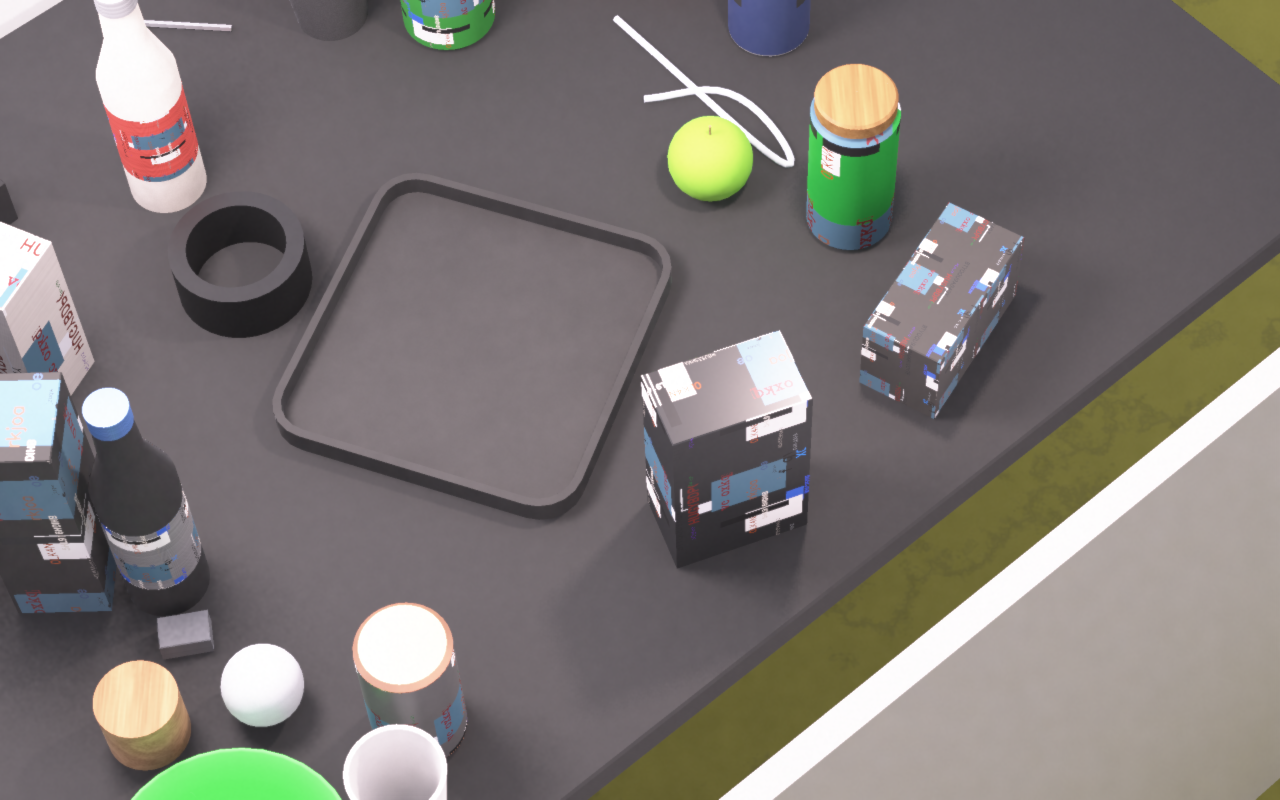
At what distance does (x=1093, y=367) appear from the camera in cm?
201.8

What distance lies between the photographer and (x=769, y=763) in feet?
5.164

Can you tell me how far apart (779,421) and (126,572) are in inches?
18.39

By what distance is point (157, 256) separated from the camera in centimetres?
209.7

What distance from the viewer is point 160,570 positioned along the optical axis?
73.76 inches

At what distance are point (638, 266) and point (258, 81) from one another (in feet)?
1.185

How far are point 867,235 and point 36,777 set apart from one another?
0.730 meters

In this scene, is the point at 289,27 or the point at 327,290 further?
the point at 289,27

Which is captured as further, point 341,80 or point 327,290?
point 341,80

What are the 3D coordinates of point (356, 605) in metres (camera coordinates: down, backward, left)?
(0.146, -1.928, 0.202)

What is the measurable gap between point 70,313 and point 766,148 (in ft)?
1.814

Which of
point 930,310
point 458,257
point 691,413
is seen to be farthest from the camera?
point 458,257

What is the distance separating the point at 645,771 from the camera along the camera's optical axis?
2576mm

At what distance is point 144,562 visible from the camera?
1.861m

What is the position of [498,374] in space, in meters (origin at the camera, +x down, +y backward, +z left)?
(-0.019, -2.026, 0.106)

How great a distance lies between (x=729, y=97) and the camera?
2.165m

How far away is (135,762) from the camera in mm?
1854
